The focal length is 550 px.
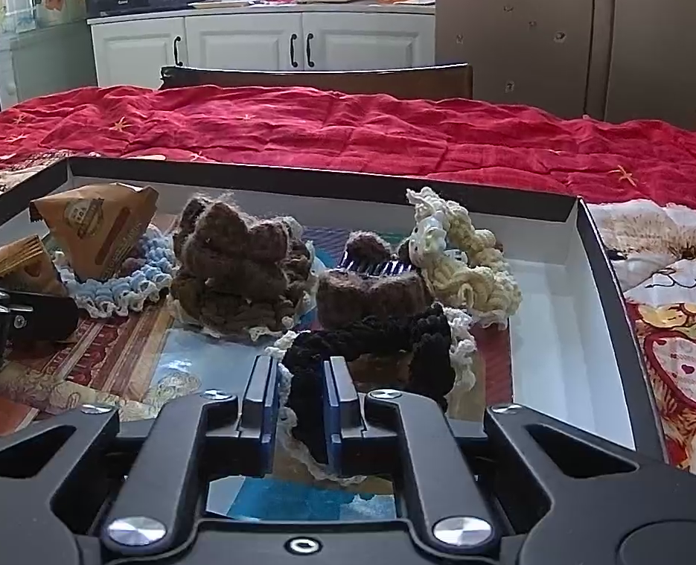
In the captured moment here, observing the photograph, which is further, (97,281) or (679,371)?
(97,281)

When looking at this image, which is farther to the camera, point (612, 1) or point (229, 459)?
point (612, 1)

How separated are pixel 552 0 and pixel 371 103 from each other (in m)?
0.903

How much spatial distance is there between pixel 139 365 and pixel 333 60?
167.6 centimetres

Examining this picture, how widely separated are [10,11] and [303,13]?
1120 mm

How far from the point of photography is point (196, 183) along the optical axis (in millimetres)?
316

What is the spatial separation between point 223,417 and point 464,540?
0.051 meters

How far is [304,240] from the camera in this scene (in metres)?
0.294

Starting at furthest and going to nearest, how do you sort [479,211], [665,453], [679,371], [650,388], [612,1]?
[612,1] > [479,211] > [679,371] > [650,388] > [665,453]

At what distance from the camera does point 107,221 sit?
0.790ft

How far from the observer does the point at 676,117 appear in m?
1.182

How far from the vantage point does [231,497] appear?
0.158 m

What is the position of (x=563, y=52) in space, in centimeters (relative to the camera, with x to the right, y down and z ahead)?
(53.4, -54.4, 119.7)

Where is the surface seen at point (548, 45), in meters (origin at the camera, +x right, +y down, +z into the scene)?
(0.500, -0.561, 1.201)

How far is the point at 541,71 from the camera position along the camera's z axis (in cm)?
123.5

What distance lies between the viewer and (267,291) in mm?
222

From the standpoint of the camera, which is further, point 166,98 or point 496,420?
point 166,98

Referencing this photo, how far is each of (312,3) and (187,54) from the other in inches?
19.67

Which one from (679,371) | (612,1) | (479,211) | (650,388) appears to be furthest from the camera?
(612,1)

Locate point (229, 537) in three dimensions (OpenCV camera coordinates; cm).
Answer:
(-1.3, 2.9, 5.7)

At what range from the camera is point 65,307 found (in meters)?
0.203

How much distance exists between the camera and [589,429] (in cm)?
17.8

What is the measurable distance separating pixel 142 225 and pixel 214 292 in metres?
0.063
